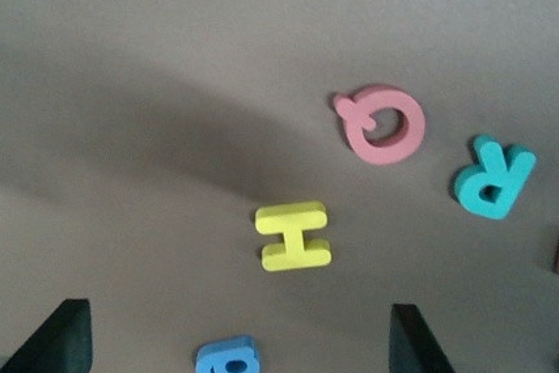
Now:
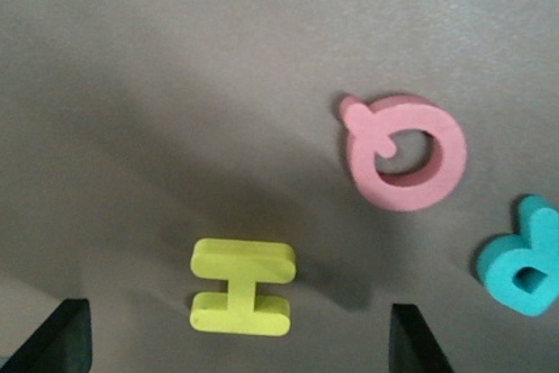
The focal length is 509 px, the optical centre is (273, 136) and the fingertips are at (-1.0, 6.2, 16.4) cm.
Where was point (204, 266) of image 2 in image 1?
[265, 226]
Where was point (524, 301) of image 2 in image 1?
[491, 210]
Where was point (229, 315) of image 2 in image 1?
[288, 257]
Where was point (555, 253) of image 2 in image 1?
[504, 171]
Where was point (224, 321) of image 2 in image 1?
[285, 261]
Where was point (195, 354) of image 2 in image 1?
[269, 288]
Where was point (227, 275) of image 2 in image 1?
[281, 229]
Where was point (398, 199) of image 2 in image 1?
[386, 156]
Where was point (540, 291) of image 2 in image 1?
[500, 200]
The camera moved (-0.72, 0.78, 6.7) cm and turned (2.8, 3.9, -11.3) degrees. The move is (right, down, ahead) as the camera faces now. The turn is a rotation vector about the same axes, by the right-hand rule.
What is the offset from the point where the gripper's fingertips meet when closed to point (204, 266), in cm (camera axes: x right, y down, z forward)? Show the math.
In image 1: (265, 226)
Lens distortion: small
With the camera's turn undone = (265, 226) rotated by (-2.8, -3.9, 11.3) degrees = (210, 245)
Disparity in y = 245 − 266 = -21 px
Pixels from centre = 245 − 136 = 109 px
Depth = (focal length × move down − pixels from centre × move ahead) ÷ disparity = (509 × 0.78 − 109 × 6.7) ÷ (-21) = (397.02 − 730.3) ÷ (-21) = -333.28 ÷ (-21) = 15.9 cm
Right of the camera = (x − centre x) × depth ÷ focal length = (204 − 273) × 15.9 ÷ 509 = -2.2 cm
Down from the camera = (y − centre y) × depth ÷ focal length = (266 − 136) × 15.9 ÷ 509 = 4.1 cm
Offset = (right, down, depth) − fingertips = (-2.2, 4.1, 15.9) − (-1.0, 6.2, 16.4) = (-1.2, -2.1, -0.5) cm
Would the fingertips close on that exact spot? no
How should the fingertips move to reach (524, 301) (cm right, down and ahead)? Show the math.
In image 1: (491, 210)
Lens distortion: small
With the camera's turn undone = (491, 210) rotated by (-2.8, -3.9, 11.3) degrees = (433, 271)
Disparity in x = 433 − 524 = -91 px
Pixels from centre = 433 − 273 = 160 px
Depth = (focal length × move right − pixels from centre × move ahead) ÷ disparity = (509 × (-0.72) − 160 × 6.7) ÷ (-91) = (-366.48 − 1072) ÷ (-91) = -1438.48 ÷ (-91) = 15.8 cm
Right of the camera = (x − centre x) × depth ÷ focal length = (524 − 273) × 15.8 ÷ 509 = 7.8 cm
Down from the camera = (y − centre y) × depth ÷ focal length = (301 − 136) × 15.8 ÷ 509 = 5.1 cm
Offset = (right, down, depth) − fingertips = (7.8, 5.1, 15.8) − (-1.0, 6.2, 16.4) = (8.8, -1.1, -0.6) cm
Would the fingertips close on that exact spot? no
